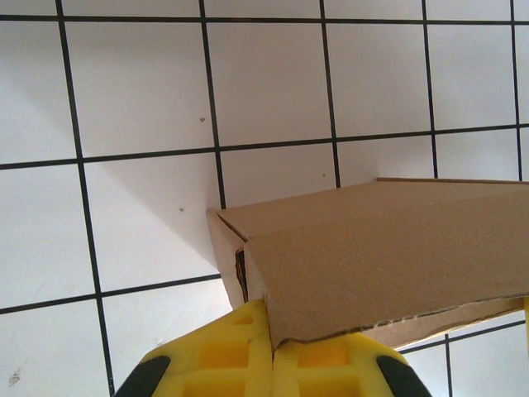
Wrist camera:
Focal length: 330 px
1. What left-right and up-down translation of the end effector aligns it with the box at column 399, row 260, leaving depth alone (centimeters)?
Aiming the tool tip at the box without moving forward requires 3.7 centimeters right and 1.7 centimeters up.
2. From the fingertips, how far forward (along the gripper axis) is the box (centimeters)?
The forward offset of the box from the gripper's fingertips along the gripper's axis is 0.5 centimeters.
